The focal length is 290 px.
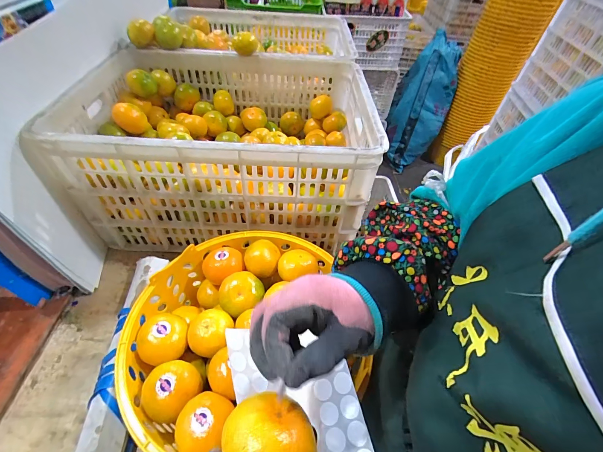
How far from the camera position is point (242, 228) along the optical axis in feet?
2.064

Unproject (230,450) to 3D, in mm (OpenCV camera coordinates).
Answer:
(-48, 153, 198)

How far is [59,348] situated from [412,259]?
64.6 centimetres

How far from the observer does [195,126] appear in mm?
717

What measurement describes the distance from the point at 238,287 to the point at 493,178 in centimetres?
34.6

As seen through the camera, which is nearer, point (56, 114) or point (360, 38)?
point (56, 114)

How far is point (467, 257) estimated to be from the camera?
256 mm

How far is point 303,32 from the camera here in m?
1.077

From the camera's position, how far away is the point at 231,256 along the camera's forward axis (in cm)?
47.4

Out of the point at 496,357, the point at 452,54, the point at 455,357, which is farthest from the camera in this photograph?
the point at 452,54

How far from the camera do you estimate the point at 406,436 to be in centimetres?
27.4

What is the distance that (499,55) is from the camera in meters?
1.680

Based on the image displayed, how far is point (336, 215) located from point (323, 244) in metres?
0.108

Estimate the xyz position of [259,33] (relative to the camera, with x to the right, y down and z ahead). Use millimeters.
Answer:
(-165, -751, 1133)

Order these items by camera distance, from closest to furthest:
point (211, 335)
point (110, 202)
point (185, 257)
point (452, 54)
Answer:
1. point (211, 335)
2. point (185, 257)
3. point (110, 202)
4. point (452, 54)

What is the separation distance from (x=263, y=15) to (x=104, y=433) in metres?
1.231

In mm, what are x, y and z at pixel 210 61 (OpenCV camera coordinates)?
(-235, -424, 748)

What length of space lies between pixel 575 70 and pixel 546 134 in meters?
0.881

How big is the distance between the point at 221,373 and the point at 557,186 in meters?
0.383

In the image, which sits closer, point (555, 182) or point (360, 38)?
point (555, 182)

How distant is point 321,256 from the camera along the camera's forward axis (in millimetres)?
486

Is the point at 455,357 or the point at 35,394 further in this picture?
the point at 35,394

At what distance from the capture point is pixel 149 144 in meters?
0.466
